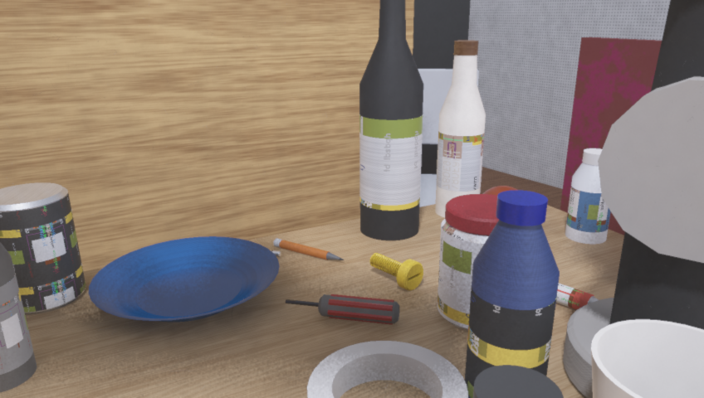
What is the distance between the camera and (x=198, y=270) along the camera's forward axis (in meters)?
0.59

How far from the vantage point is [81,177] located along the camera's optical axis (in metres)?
0.85

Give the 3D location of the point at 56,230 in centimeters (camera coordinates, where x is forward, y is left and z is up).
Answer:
(50.4, 27.4, -2.9)

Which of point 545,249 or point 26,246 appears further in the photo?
point 26,246

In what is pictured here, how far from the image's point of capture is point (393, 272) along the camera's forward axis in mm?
560

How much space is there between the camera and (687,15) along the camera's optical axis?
31.8cm

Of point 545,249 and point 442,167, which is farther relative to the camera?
point 442,167

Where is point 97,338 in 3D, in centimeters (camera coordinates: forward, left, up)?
(47.6, 22.2, -12.2)

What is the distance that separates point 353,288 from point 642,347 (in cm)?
28.6

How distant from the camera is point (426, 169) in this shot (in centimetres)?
257.4

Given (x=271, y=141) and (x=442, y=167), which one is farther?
(x=271, y=141)

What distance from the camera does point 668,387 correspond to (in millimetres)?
331

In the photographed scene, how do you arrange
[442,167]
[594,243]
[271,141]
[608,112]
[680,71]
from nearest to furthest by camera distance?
[680,71], [594,243], [442,167], [608,112], [271,141]

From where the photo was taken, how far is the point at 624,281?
15.27 inches

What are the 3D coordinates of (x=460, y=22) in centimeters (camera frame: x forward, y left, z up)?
(242.3, -48.1, 78.4)

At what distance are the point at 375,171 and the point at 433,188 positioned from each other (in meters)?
1.28

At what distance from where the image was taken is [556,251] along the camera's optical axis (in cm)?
63.7

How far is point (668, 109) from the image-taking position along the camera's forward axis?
313 millimetres

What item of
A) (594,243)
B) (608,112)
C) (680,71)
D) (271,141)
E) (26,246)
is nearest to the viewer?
(680,71)

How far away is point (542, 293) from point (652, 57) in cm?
57.0

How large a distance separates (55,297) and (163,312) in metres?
0.11

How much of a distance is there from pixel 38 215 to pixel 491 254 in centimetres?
39.7

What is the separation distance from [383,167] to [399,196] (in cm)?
4.1
